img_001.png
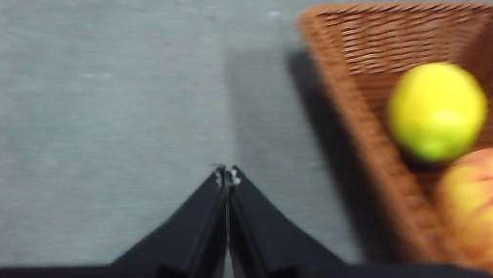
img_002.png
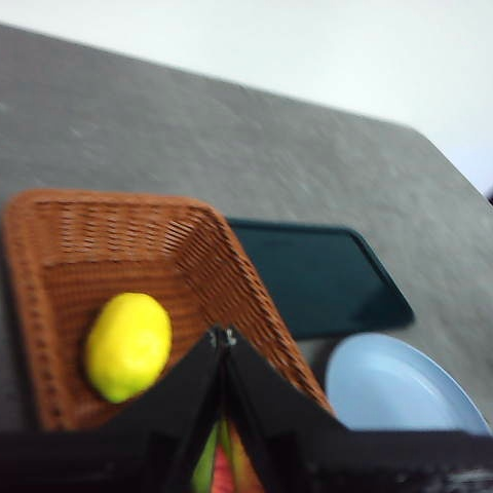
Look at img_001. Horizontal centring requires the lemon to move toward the left.
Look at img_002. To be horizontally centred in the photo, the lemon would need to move right.
